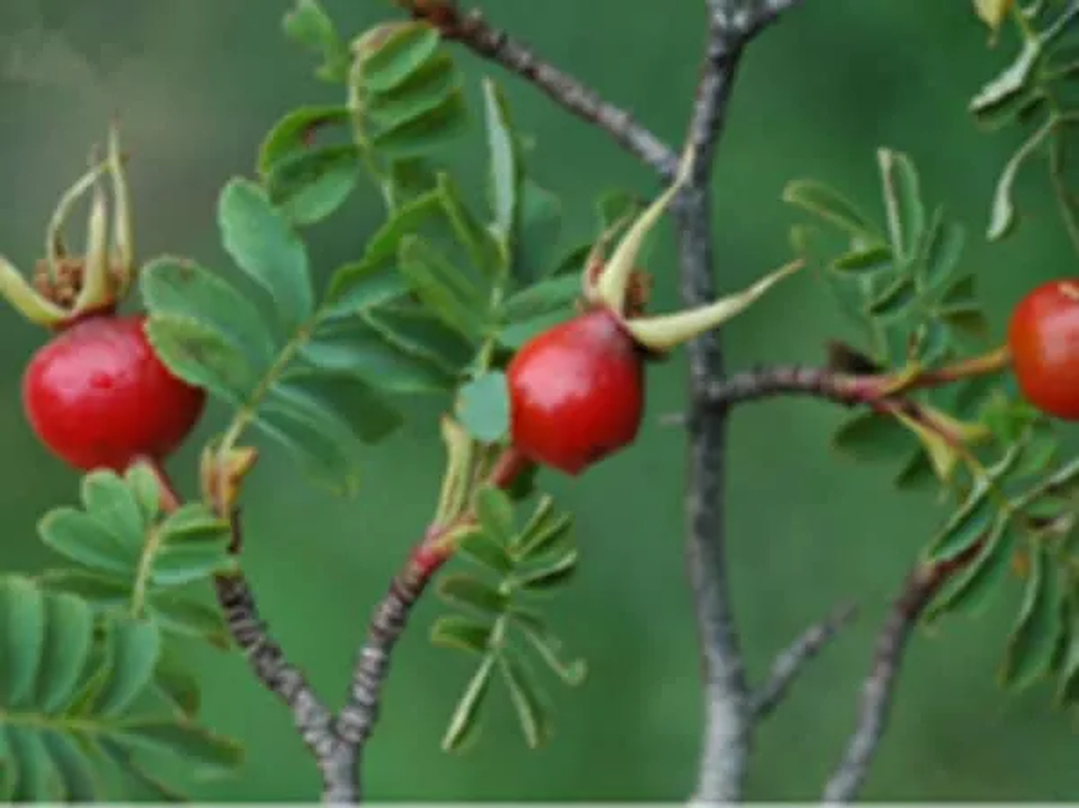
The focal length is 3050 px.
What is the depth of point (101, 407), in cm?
26.8
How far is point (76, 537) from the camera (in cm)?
26.3
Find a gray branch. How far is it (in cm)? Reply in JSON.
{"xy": [885, 679], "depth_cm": 32.8}
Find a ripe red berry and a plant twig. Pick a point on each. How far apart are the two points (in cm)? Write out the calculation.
Ripe red berry: at (107, 396), depth ≈ 26.8 cm
Plant twig: at (396, 621), depth ≈ 27.4 cm
Offset across the image ≈ 3.2 cm
Depth offset = 27.4 - 26.8 = 0.6 cm
Total distance = √(offset across the image² + depth offset²) = √(3.2² + 0.6²) = 3.3 cm
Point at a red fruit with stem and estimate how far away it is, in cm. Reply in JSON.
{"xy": [605, 353], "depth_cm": 26.2}
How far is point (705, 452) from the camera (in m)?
0.306
